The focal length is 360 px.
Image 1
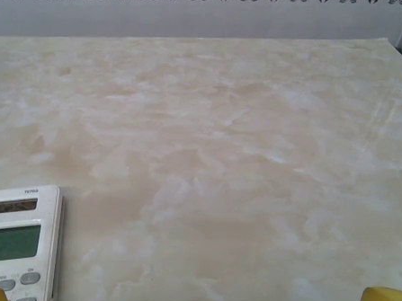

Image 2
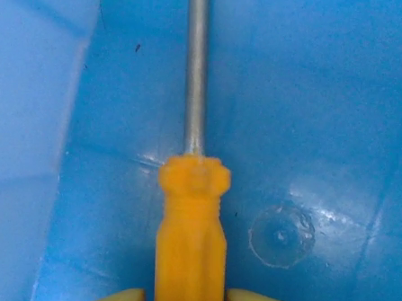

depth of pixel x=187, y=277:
7 cm.
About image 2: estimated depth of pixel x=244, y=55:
9 cm.
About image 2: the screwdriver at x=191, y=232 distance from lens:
8 cm.
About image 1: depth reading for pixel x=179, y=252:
20 cm.
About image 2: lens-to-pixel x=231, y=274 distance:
9 cm.
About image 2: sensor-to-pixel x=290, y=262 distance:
9 cm.
